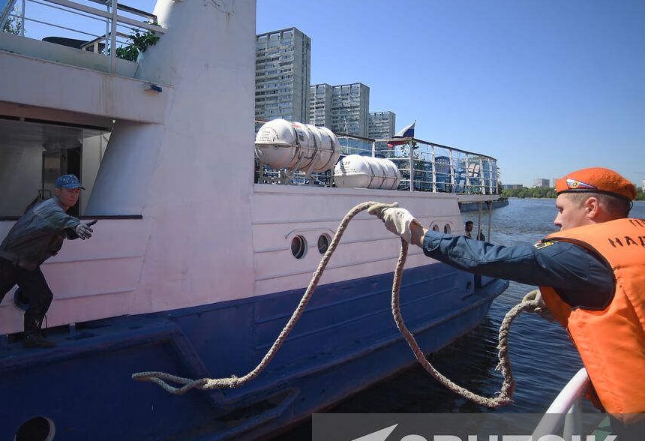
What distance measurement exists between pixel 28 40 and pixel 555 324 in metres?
14.1

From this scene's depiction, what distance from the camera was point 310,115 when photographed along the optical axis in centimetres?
1998

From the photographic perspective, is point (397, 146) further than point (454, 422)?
Yes

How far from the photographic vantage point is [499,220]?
4708cm

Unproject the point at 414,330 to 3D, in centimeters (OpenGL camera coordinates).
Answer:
(137, -167, -751)

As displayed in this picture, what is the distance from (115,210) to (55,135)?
7.69ft

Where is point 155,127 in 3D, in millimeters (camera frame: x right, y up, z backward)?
(-1655, 917, -4529)

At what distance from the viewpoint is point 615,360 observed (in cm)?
202

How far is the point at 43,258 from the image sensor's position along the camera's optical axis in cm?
343

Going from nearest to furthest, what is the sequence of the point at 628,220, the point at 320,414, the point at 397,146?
1. the point at 628,220
2. the point at 320,414
3. the point at 397,146

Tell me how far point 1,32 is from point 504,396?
4.91 meters

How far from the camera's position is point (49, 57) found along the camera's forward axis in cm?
431

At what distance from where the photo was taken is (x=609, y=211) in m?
2.39

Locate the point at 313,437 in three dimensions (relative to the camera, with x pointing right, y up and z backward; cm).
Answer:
(-14, -272, -608)

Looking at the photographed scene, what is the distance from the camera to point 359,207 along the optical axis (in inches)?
112

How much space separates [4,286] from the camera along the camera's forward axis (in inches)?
132

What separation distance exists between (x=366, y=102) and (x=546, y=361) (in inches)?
485

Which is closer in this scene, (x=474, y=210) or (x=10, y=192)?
(x=10, y=192)

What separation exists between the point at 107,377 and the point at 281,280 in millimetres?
2268

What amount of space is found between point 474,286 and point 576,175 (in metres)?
8.75

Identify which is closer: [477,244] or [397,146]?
[477,244]

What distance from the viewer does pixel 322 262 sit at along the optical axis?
2.75 m

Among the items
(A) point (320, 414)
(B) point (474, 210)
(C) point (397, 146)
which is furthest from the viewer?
(B) point (474, 210)
